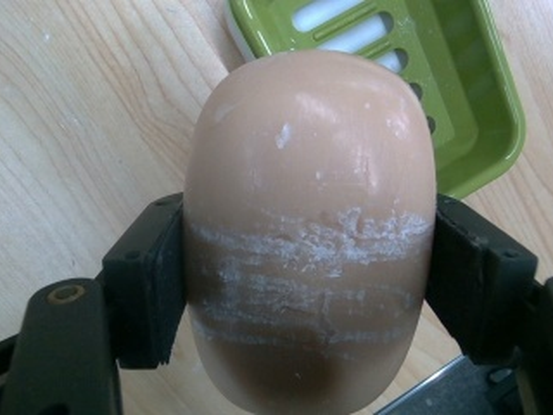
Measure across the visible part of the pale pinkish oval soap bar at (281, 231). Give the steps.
Physical size ~ 5.5 cm
Opposite edges: (184, 231), (431, 231)
Size in the image = 431 - 184 = 247 px
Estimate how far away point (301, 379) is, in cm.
8.3
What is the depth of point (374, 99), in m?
0.074
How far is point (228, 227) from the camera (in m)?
0.077
